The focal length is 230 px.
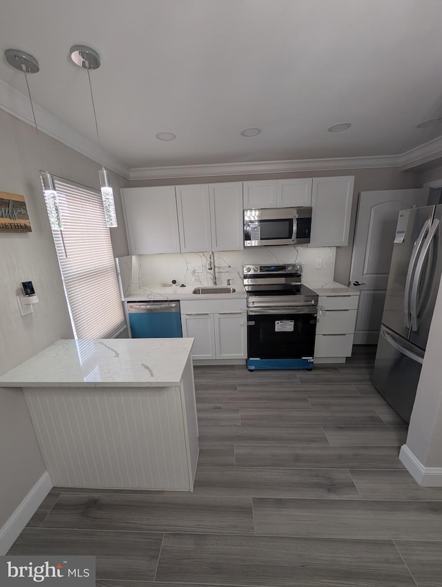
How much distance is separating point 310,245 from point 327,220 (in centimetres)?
34

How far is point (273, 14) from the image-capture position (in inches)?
36.4

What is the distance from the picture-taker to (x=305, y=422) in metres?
1.98

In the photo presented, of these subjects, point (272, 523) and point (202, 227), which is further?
point (202, 227)

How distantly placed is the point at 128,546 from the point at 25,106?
263 cm

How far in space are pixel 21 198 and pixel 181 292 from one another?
5.98 feet

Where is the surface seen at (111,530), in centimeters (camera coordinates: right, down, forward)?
(-62, 135, 128)

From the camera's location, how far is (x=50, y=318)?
161cm

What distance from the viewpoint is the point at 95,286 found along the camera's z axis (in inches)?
86.4

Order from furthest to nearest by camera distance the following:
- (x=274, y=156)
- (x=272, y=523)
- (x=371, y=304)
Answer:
1. (x=371, y=304)
2. (x=274, y=156)
3. (x=272, y=523)

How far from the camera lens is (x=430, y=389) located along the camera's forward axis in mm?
1382

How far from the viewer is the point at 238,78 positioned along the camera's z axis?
4.23 feet

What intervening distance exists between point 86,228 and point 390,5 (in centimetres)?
230

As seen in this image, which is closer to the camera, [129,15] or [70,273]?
[129,15]

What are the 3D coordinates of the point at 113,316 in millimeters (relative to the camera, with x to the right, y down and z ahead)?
(-1199, 258, 2512)

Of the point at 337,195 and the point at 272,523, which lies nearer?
the point at 272,523

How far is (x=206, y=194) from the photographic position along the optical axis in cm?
269

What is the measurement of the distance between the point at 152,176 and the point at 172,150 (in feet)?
2.38

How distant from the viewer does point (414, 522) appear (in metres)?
1.28

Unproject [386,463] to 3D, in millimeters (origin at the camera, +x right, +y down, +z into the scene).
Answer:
(1182, 1217, 1608)

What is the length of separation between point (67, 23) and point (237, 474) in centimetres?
256

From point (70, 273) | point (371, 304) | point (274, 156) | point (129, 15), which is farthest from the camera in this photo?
point (371, 304)

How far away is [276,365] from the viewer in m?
2.72
